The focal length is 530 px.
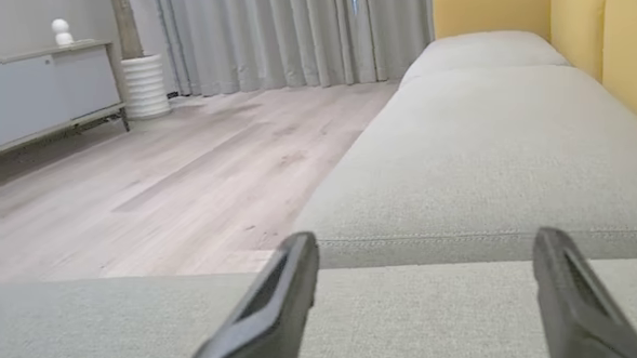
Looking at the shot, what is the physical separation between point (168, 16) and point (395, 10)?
1.591m

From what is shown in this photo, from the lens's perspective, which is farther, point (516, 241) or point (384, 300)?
point (516, 241)

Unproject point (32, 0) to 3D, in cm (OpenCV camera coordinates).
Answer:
(-143.8, -91.0, 305.1)

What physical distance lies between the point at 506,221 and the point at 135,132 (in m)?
2.807

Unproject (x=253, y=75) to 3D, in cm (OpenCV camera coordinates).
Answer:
(-44.2, -73.6, 398.8)

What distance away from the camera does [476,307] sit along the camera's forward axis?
365 millimetres

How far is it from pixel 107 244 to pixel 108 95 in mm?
1574

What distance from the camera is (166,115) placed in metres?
3.515

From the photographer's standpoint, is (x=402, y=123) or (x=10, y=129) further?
(x=10, y=129)

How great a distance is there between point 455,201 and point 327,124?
6.701 feet

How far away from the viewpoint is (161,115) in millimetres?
3521

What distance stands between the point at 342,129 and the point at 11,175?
1461 millimetres

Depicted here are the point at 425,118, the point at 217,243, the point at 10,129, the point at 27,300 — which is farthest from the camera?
the point at 10,129

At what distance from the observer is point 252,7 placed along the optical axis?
12.518 ft

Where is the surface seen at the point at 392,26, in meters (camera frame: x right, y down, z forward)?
(0.496, -1.020, 3.588)

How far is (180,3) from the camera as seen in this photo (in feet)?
12.959

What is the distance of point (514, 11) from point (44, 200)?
2167 millimetres

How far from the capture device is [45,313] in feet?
1.612

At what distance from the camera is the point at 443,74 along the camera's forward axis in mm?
1476

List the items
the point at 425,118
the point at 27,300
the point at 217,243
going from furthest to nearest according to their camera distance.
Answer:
1. the point at 217,243
2. the point at 425,118
3. the point at 27,300

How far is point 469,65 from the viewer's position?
163.7 centimetres

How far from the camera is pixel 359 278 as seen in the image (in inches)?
17.37

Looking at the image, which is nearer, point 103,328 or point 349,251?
point 103,328
